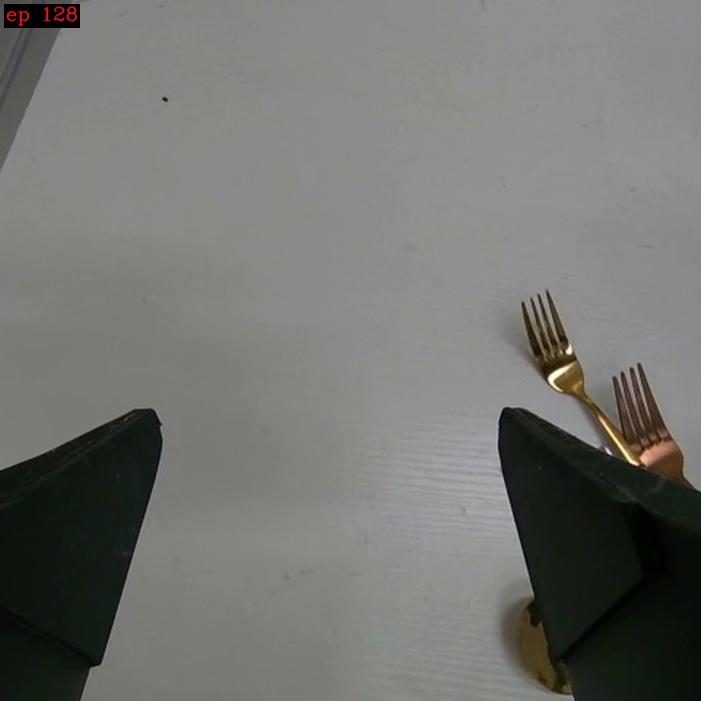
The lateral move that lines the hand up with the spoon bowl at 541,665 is 9.2 cm to the right.
